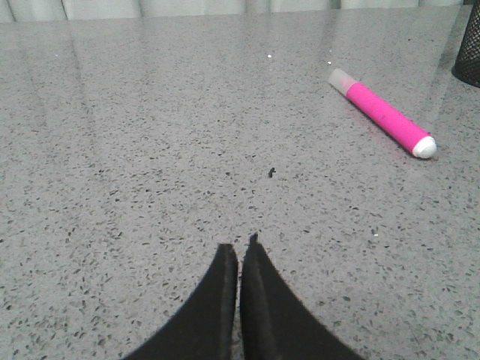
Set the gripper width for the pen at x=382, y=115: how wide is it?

16 mm

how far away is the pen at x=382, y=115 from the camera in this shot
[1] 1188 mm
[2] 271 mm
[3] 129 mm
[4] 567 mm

2

